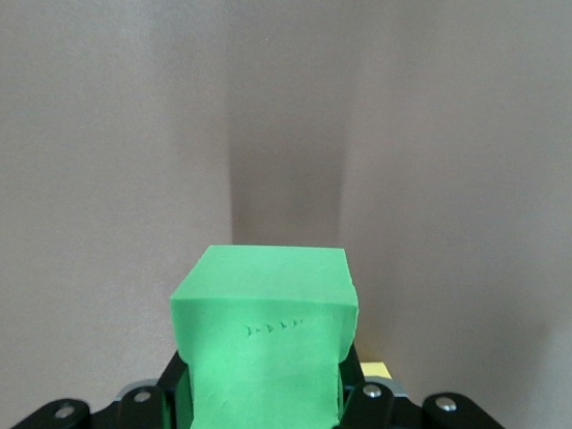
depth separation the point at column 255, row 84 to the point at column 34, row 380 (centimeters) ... 3.2
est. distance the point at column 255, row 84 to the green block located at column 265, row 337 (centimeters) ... 13.6
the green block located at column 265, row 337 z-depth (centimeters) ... 13.2
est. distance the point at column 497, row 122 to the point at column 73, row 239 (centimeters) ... 25.7
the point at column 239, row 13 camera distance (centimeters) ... 20.1
